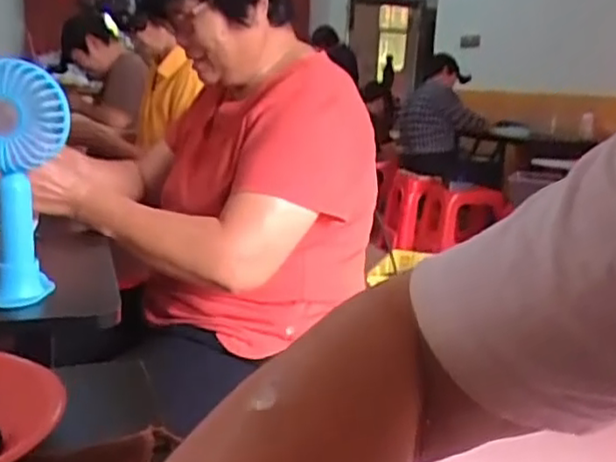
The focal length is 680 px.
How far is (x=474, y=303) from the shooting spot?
0.271m

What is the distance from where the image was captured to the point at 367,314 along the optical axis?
1.007ft

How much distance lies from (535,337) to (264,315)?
74.5 centimetres

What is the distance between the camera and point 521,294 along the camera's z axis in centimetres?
26.2

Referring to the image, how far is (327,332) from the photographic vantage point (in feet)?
0.975

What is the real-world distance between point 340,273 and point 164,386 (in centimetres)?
32.3

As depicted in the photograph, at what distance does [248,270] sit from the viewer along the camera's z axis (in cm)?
91.6

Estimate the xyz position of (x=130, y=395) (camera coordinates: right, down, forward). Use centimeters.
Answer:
(-24.4, 22.6, 93.1)

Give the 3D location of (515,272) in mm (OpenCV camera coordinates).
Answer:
(81, 16, 266)

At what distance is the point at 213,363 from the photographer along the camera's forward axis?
0.960 m

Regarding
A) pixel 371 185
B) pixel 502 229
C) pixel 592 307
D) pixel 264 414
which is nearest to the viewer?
pixel 264 414

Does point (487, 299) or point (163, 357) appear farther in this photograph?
point (163, 357)

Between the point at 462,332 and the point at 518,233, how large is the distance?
0.047 m

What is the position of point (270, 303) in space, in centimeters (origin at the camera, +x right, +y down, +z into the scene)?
(-5.4, 10.5, 99.3)

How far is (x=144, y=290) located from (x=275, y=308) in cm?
22.1

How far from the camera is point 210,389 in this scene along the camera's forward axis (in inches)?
37.61

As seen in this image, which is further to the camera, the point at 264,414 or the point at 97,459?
the point at 97,459

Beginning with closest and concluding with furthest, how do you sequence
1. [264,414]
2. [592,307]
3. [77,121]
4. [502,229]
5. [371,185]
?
[264,414] → [592,307] → [502,229] → [371,185] → [77,121]

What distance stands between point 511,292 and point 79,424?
77.9 cm

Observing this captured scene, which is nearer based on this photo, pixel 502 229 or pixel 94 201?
pixel 502 229

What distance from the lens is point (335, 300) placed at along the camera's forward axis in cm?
107.8

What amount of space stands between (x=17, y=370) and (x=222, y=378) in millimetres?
552

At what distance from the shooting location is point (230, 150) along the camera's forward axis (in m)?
0.951
